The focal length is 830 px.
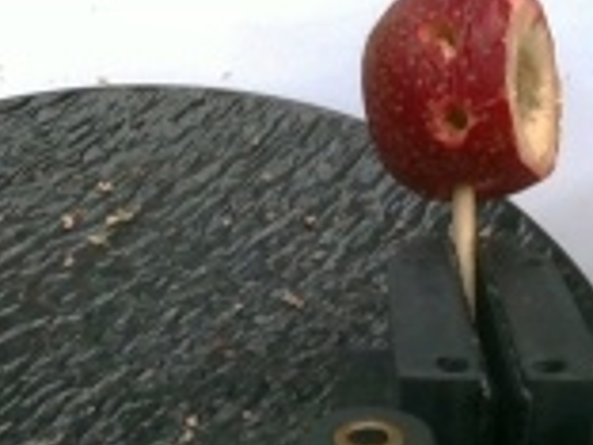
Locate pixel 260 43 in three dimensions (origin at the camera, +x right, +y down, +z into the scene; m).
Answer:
(-0.013, -0.068, 0.319)

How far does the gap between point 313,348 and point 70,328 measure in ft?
0.183

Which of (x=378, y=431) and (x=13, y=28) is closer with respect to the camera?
(x=378, y=431)

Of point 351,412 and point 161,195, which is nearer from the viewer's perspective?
point 351,412

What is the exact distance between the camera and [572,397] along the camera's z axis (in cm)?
7.3

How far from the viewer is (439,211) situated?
225mm

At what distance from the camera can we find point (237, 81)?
29.7 cm

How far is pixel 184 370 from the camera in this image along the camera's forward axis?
0.188 m

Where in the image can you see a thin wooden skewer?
(461, 214)

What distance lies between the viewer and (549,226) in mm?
252

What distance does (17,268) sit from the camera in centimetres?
20.3

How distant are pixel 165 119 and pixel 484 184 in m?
0.161

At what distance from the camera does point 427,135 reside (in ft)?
0.301

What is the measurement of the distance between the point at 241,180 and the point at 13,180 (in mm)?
59

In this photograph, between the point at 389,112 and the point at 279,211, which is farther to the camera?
the point at 279,211

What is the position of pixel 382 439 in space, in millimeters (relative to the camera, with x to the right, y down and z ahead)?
(8, 19, 73)

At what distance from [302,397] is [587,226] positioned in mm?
121

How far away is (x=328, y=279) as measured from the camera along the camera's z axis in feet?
0.692
